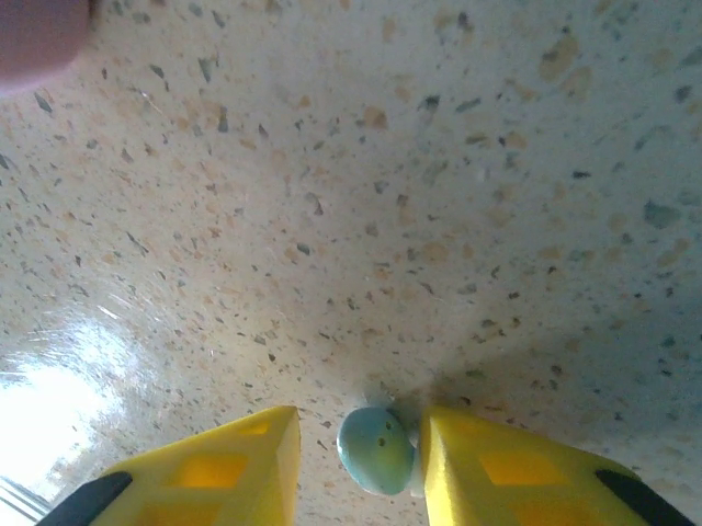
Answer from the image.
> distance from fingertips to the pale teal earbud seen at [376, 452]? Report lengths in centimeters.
0.7 centimeters
